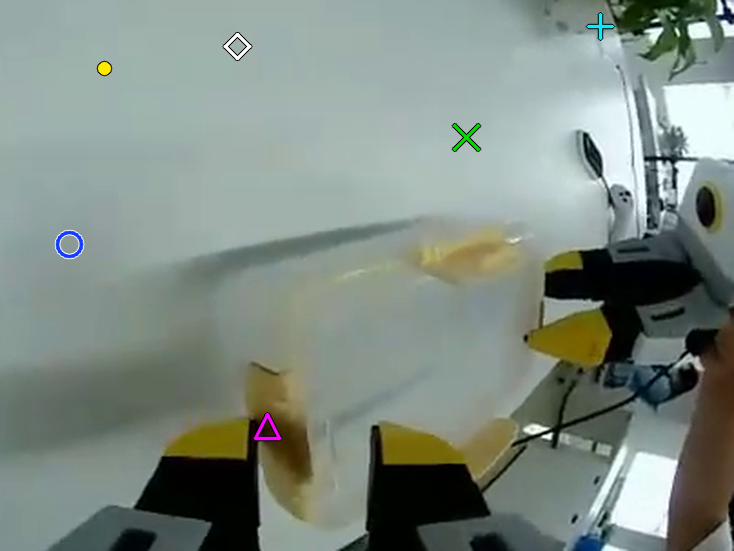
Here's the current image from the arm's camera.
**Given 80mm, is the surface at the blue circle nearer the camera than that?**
No

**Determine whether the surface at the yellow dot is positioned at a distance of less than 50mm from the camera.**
No

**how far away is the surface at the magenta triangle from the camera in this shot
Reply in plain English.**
Estimated at 103mm.

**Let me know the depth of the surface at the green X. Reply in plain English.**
275mm from the camera.

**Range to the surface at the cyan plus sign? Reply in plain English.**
That's 380mm.

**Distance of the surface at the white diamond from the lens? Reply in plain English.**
The depth is 150mm.

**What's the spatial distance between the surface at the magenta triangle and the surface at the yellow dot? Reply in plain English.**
149mm

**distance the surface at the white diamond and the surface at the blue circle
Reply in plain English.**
roughly 117mm

